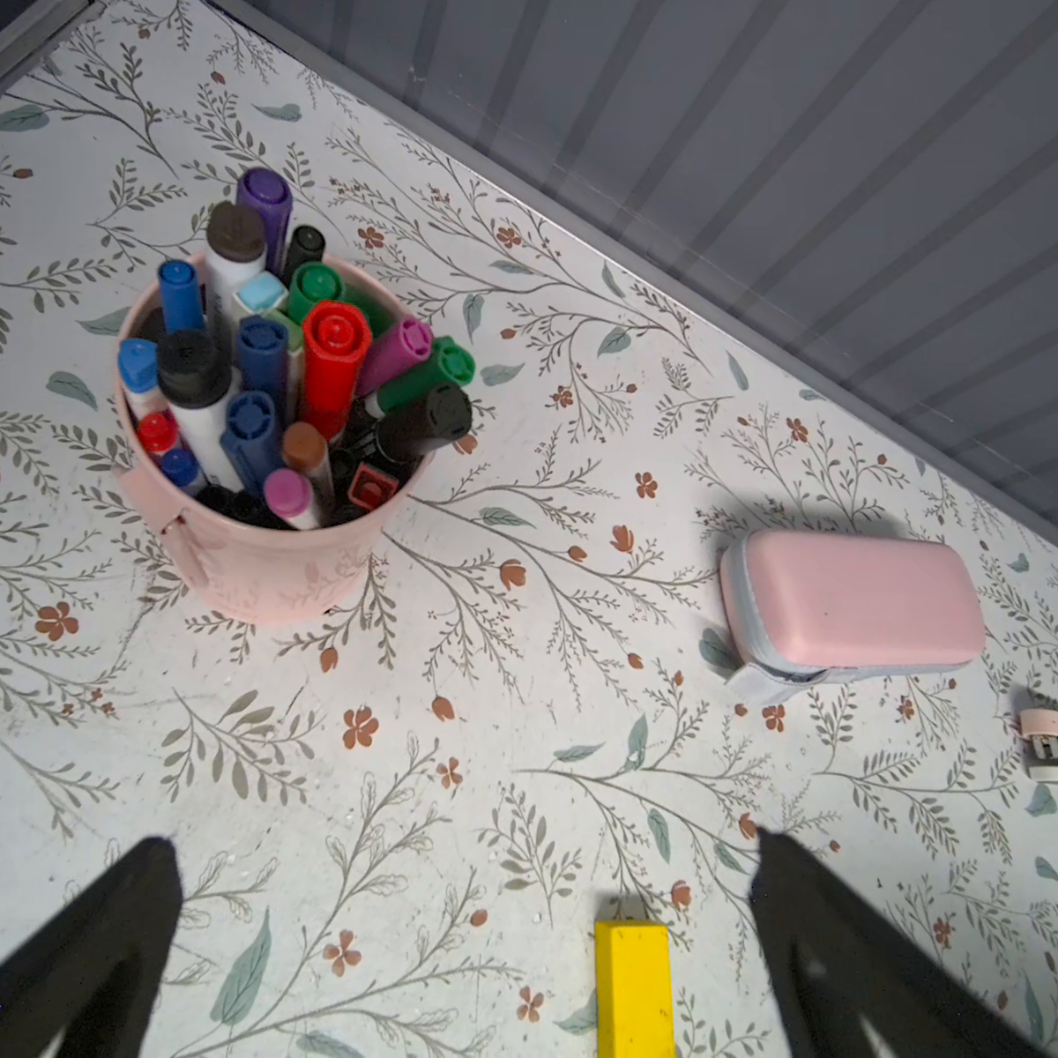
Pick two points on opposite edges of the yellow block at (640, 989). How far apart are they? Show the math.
Actual size ~ 3.1 cm
Endpoints: (598, 990), (671, 989)
Size in the image = sqrt((671 - 598)**2 + (990 - 989)**2) = 73 px
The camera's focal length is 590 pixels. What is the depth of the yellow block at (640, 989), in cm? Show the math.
Depth = focal length * actual size / size in the image = 590 * 3.1 / 73 = 25.1 cm
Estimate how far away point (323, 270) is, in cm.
15.4
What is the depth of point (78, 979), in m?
0.070
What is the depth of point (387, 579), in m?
0.280
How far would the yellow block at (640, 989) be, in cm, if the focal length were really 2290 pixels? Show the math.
Depth = focal length * actual size / size in the image = 2290 * 3.1 / 73 = 97.2 cm
